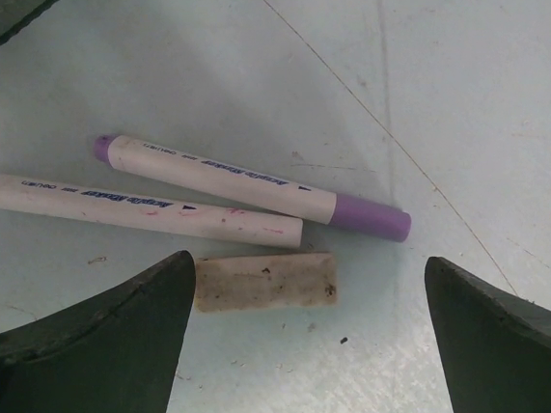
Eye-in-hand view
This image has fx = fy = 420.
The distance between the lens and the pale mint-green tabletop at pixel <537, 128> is 16 cm.
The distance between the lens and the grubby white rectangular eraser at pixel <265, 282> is 16 cm.
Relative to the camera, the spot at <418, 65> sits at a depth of 16 cm.
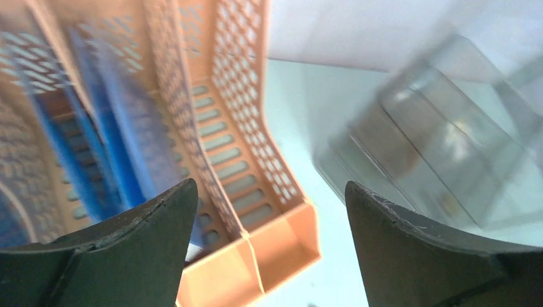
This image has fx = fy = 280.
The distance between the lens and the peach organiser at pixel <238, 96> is 36 cm.
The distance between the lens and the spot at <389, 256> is 9 cm.
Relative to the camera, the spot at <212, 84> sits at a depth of 43 cm.
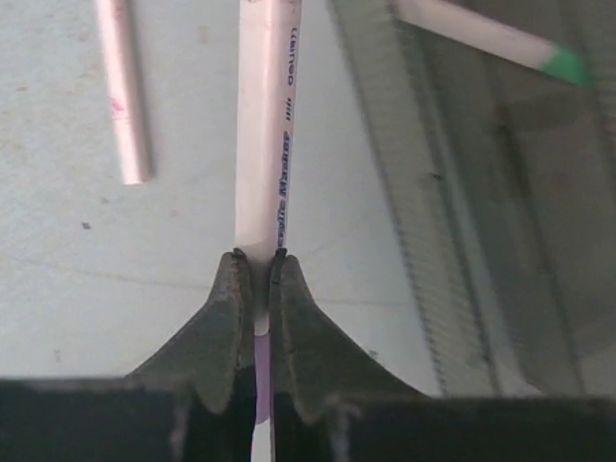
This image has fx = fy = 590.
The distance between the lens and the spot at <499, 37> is 23 cm.
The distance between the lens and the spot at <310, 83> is 29 cm.
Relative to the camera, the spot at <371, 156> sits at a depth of 30 cm.
